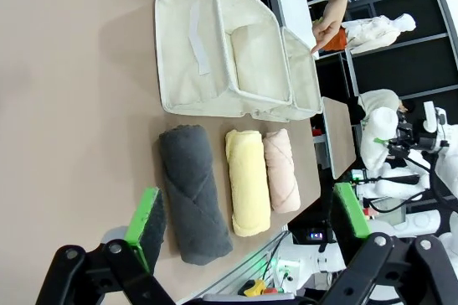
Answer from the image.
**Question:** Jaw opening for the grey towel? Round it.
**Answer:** approx. 0.08 metres

